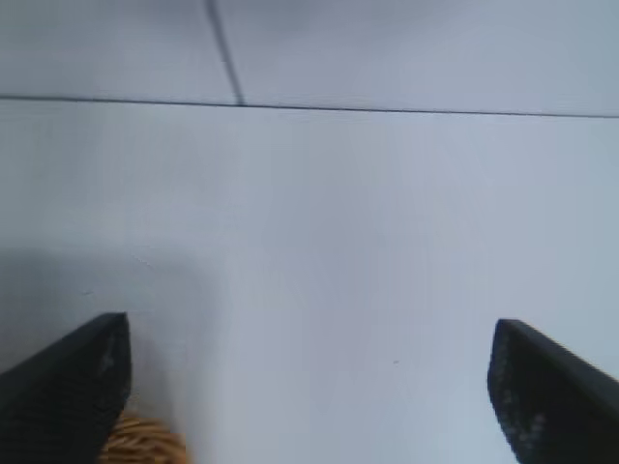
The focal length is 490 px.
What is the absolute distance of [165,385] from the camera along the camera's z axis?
35.6 cm

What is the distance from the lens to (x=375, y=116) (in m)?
0.406

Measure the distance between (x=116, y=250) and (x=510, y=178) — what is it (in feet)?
1.030

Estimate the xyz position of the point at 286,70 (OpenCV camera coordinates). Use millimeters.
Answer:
(-20, -115, 378)

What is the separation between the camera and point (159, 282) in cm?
36.8

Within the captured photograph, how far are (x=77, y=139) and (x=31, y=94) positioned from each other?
0.051m

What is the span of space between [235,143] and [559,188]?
26.5 centimetres

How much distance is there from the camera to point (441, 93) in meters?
0.399

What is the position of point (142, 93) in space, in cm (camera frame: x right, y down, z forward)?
(-13.3, -10.0, 39.1)

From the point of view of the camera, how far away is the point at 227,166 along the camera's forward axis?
0.392 meters

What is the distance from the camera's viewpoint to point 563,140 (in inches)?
16.25

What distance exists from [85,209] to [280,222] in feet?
0.481

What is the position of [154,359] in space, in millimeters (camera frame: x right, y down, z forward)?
(-114, 99, 358)

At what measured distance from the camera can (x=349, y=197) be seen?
394mm

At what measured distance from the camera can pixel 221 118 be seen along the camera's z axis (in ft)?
1.306

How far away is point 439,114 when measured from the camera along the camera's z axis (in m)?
0.410

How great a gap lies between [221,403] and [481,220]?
242 millimetres

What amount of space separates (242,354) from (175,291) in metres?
0.068
